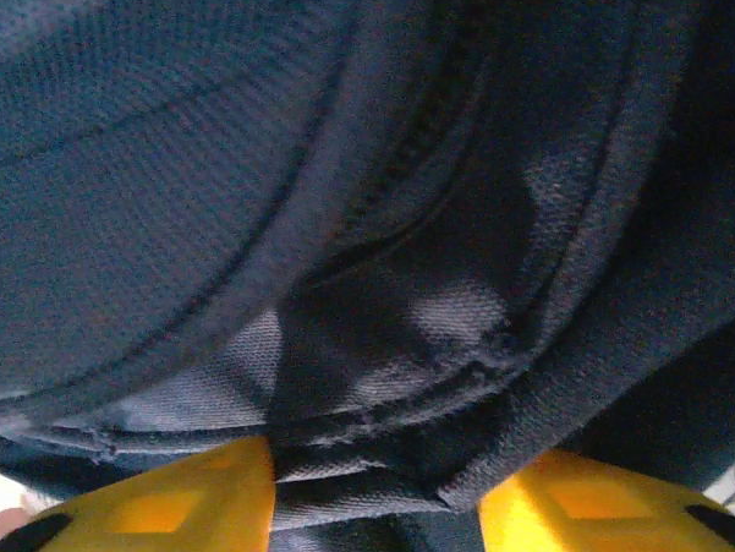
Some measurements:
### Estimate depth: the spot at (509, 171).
Close to 6.6 centimetres.

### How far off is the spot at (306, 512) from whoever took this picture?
Looks like 8.7 centimetres.

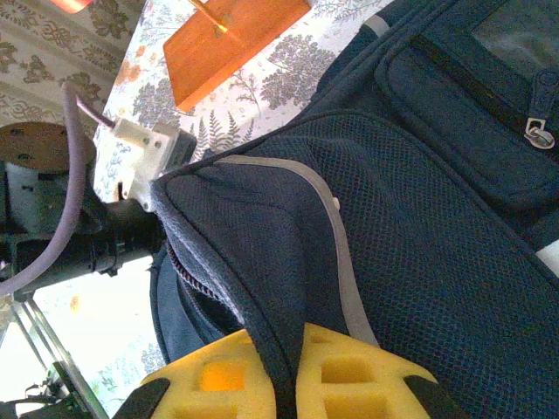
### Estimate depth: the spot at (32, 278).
Close to 22.4 centimetres.

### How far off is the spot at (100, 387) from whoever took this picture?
Looks like 47.9 centimetres.

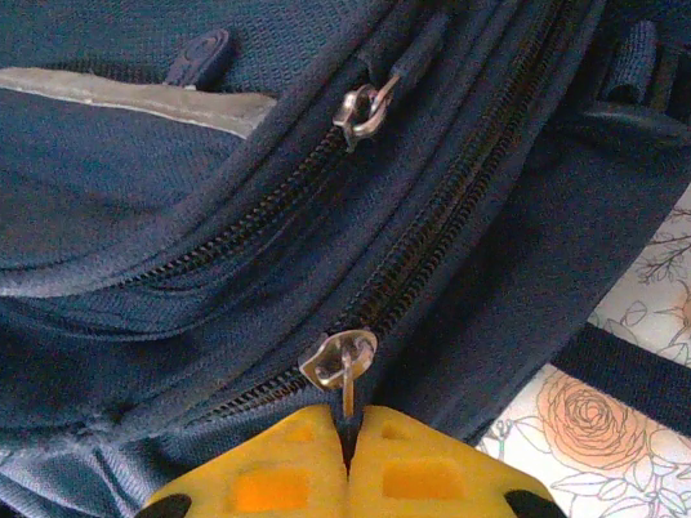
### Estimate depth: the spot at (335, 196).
Close to 8.9 centimetres.

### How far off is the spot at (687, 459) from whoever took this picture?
Looks like 17.3 centimetres.

